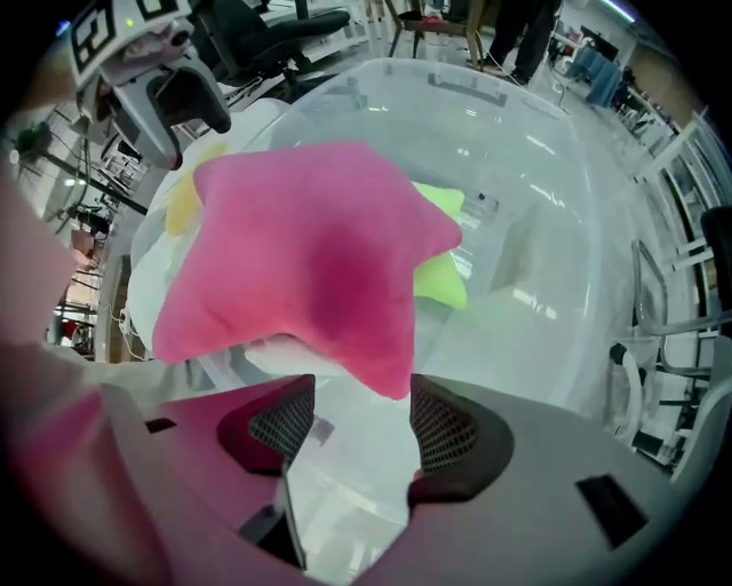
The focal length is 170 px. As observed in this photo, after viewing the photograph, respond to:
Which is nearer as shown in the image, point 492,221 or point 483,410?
point 483,410

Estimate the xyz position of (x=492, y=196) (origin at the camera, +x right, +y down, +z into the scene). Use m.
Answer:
(0.352, -0.252, 0.380)

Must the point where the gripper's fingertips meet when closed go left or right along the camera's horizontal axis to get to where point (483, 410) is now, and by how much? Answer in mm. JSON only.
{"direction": "right", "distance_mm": 48}

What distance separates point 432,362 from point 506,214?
16.60 inches

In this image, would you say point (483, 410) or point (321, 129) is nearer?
point (483, 410)

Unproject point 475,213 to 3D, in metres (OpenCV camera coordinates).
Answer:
(0.291, -0.195, 0.389)

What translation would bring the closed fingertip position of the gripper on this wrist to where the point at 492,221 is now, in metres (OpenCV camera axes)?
(0.340, -0.226, 0.268)

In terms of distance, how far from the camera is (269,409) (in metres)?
0.055

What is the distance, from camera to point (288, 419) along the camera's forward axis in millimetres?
68

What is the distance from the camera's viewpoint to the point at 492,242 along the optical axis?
1.188ft

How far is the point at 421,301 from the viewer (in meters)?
0.362

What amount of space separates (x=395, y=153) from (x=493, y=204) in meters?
0.336

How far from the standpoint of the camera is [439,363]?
0.329m

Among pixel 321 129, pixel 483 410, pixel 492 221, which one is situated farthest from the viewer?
pixel 321 129

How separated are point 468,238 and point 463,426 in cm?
43.5

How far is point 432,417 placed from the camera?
67 mm

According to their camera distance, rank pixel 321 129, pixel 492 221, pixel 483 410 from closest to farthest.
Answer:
pixel 483 410 < pixel 492 221 < pixel 321 129

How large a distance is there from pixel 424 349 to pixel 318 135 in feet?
2.808

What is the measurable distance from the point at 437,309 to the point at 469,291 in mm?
90

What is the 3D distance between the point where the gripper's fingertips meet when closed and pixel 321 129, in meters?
0.886

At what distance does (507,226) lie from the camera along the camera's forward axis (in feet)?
1.170

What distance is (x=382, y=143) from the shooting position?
0.496 meters

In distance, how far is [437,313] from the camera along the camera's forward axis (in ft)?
1.145

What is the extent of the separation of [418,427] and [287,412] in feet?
0.234

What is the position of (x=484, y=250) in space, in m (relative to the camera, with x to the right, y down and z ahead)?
(0.290, -0.091, 0.365)
